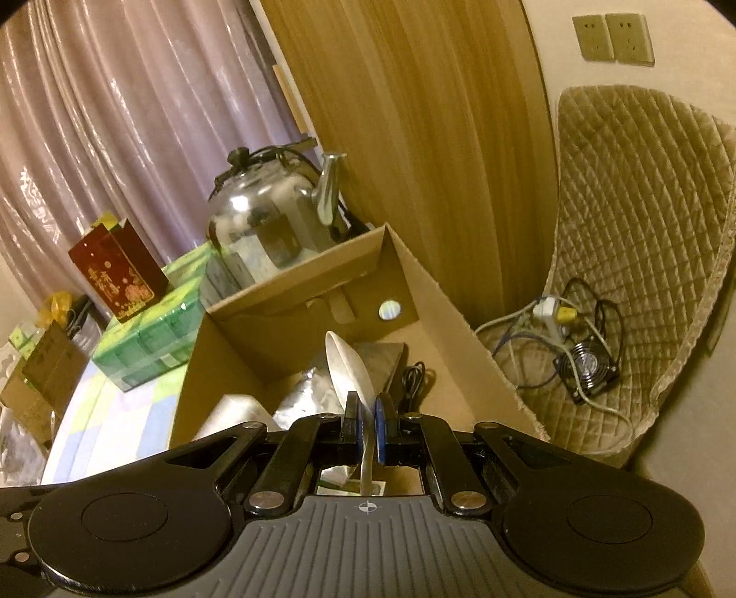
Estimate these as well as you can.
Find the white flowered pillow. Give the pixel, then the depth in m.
Not in this picture.
At which pixel can you see the white plastic spoon, and how far away, in m?
[346, 368], 0.15 m
depth check: the spot at [91, 314] vs the spot at [122, 289], which is farther
The spot at [91, 314].
Which sits further from the lens, the spot at [577, 419] or the quilted beige cover?
The spot at [577, 419].
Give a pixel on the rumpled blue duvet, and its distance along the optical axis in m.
Rumpled blue duvet not visible.
Please tell me the depth of the small fan as seen from the camera. [m] No need to be exact.
Around 0.55 m.
